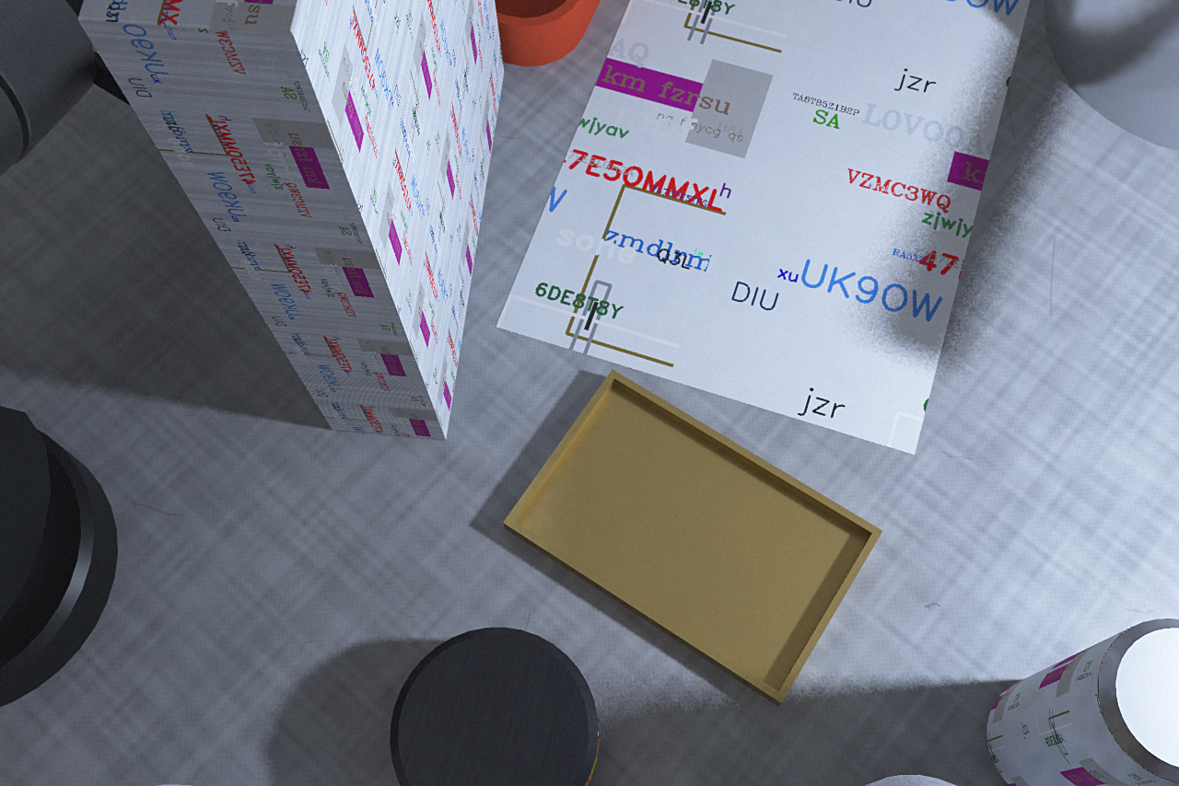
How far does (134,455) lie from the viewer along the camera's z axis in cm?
56.4

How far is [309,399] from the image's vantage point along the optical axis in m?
0.573

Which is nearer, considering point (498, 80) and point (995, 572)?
point (995, 572)

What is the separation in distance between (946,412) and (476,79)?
10.74 inches

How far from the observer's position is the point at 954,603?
1.739ft

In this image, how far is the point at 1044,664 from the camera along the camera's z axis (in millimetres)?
519

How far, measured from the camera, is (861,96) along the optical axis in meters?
0.634

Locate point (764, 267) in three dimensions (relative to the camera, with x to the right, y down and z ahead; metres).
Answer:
(0.088, -0.063, 0.596)

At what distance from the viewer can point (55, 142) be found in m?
0.632

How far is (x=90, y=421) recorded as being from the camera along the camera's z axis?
0.570m

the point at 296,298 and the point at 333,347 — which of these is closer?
the point at 296,298

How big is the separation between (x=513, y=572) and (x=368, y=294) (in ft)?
0.557

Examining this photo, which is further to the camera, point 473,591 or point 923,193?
point 923,193

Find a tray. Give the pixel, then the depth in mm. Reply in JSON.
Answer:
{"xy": [694, 535], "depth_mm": 541}

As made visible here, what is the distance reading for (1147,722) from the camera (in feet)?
1.248

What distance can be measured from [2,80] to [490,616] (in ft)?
0.968

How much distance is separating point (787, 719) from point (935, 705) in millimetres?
64

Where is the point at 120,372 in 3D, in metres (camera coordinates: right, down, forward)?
(-0.229, -0.010, 0.580)
